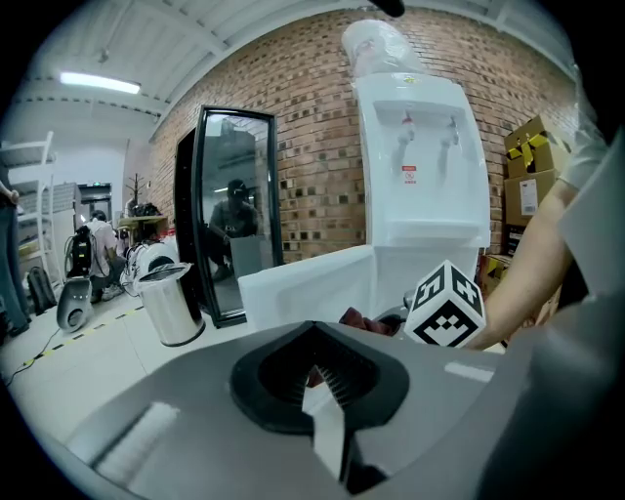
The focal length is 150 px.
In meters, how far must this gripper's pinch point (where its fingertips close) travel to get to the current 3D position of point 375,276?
0.270

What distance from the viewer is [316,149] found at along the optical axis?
69.5 centimetres

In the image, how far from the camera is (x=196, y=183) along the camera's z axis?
0.470 metres

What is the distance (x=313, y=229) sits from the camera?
0.791 meters

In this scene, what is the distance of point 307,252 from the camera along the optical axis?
0.831 meters

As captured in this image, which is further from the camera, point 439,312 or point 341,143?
point 341,143

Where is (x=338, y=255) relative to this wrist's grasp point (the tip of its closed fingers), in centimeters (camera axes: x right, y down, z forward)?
(4.1, -4.2, 14.7)

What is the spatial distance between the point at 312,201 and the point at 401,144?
53.7 cm

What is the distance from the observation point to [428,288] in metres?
0.141

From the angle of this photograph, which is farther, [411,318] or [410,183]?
[410,183]

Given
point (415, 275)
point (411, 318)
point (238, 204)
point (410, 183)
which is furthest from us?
point (238, 204)

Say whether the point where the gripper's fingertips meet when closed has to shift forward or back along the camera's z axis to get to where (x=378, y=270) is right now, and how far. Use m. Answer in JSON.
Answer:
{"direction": "forward", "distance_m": 0.229}

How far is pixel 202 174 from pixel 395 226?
0.707m

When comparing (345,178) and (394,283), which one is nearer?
(394,283)

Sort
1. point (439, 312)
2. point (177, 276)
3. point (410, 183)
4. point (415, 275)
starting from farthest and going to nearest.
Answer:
point (177, 276) > point (415, 275) > point (410, 183) > point (439, 312)

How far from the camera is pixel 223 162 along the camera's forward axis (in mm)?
534

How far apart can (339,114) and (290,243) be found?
772 mm

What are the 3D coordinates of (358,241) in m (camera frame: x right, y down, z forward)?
(0.242, -0.037, 0.719)

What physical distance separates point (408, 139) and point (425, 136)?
4.6 centimetres

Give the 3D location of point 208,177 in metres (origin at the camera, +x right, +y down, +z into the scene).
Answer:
(-0.429, -0.302, 0.509)

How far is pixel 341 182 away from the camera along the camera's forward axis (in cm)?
69.1

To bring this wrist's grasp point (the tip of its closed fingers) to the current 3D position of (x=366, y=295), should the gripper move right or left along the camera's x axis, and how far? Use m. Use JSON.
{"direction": "right", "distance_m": 0.128}

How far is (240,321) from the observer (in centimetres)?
62.7

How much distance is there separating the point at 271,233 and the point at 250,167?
1.085ft

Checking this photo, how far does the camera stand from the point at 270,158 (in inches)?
24.64

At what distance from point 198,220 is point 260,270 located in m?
0.353

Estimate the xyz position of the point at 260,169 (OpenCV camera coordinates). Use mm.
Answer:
(-239, -377, 627)
